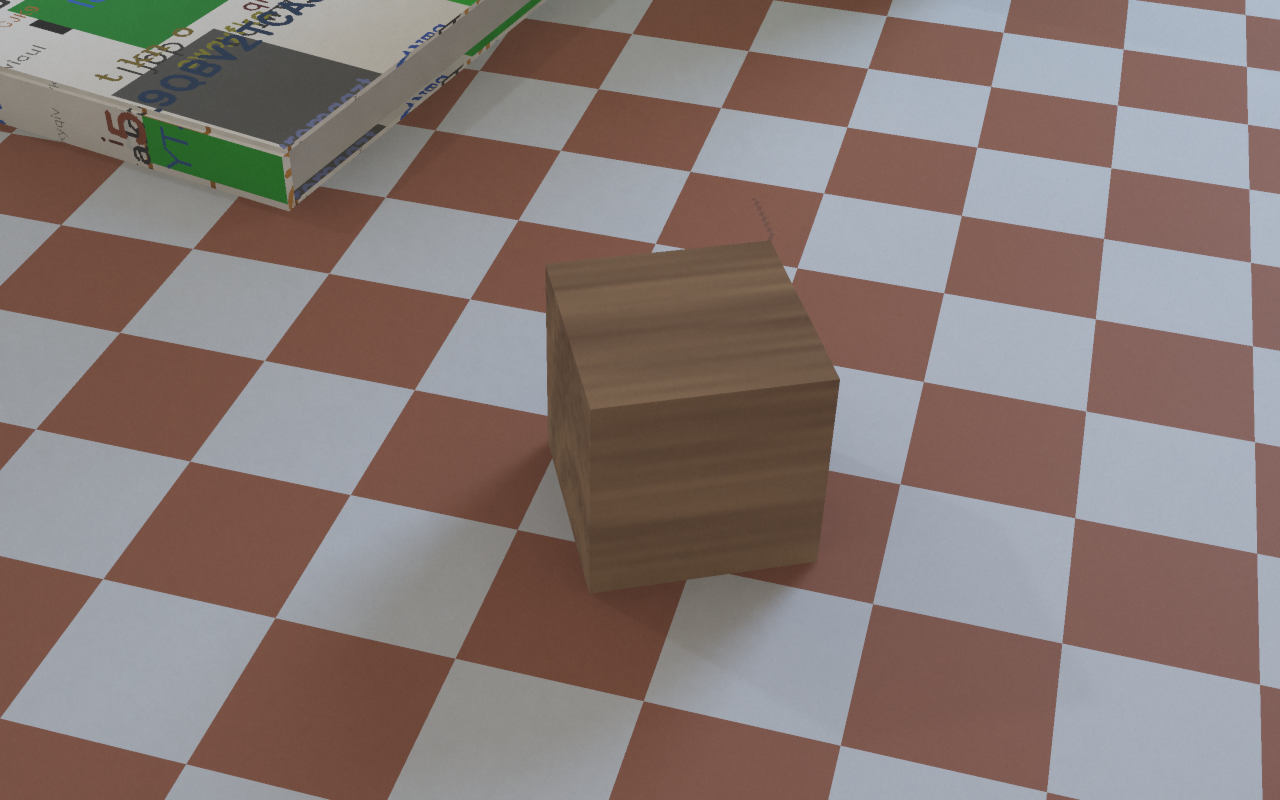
depth from camera for the block located at column 687, row 414
(A) 43.8 centimetres (B) 20.3 centimetres
B
Work out how far point column 597, row 55 is from the camera's viewpoint.
(A) 33.6 centimetres (B) 22.8 centimetres
A
Which is nearest the camera out of point column 106, row 542 and point column 327, row 61?
(A) point column 327, row 61 (B) point column 106, row 542
B
closest to cam between point column 232, row 69 and point column 818, row 392?
(A) point column 232, row 69 (B) point column 818, row 392
B
